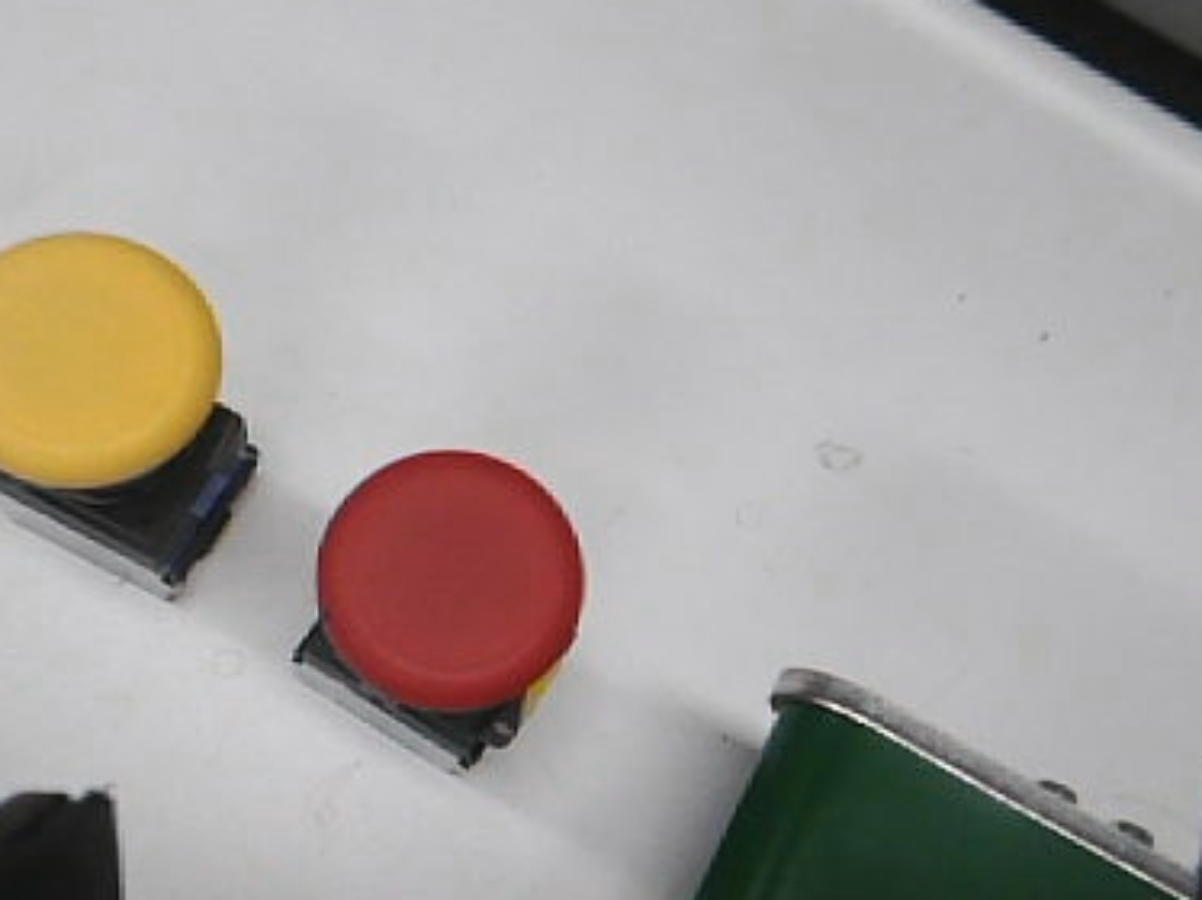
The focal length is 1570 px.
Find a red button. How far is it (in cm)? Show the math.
Location: (448, 564)
Edge pixels: (319, 580), (583, 580)
Apparent span = 583 - 319 = 264 px
True span ≈ 3.7 cm
Distance from the camera = focal length × true span / apparent span = 1570 × 3.7 / 264 = 22.0 cm
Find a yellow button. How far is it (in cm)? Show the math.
Location: (75, 342)
Edge pixels: (80, 233), (80, 486)
Apparent span = 486 - 233 = 253 px
True span ≈ 3.7 cm
Distance from the camera = focal length × true span / apparent span = 1570 × 3.7 / 253 = 23.0 cm
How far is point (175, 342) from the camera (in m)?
0.224
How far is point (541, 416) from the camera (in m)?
0.309
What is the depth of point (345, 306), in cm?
30.7
